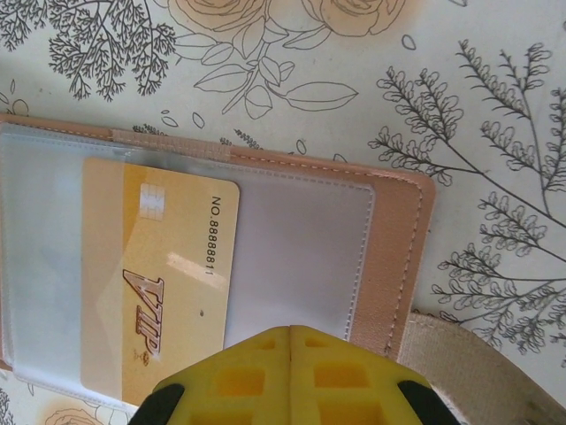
* **lens-to-surface at (536, 33) distance:** 86 mm
* **distance from the surface at (536, 33) to the surface at (117, 116):** 125 mm
* **lens-to-surface at (503, 31) distance:** 87 mm
